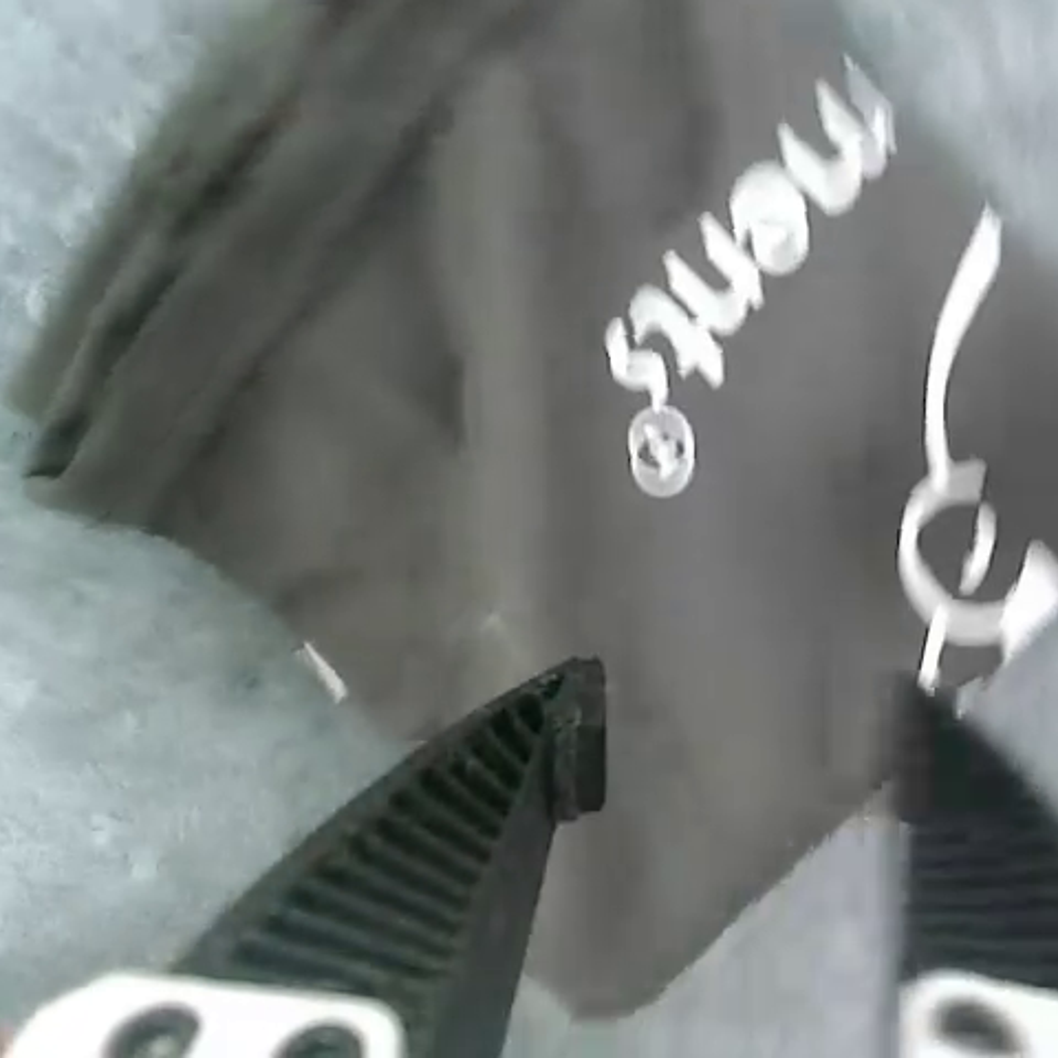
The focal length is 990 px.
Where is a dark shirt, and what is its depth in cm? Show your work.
Position in the image: (675, 444)
Edge pixels: (315, 647), (889, 96)
Span in the image = √((889 − 315)² + (647 − 96)²) = 796 px
Actual span ≈ 15.5 cm
Distance from the camera = focal length × actual span ÷ span in the image = 990 × 15.5 ÷ 796 = 19.3 cm
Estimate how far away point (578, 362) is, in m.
0.192
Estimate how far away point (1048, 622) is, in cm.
19.9
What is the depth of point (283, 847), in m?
0.216
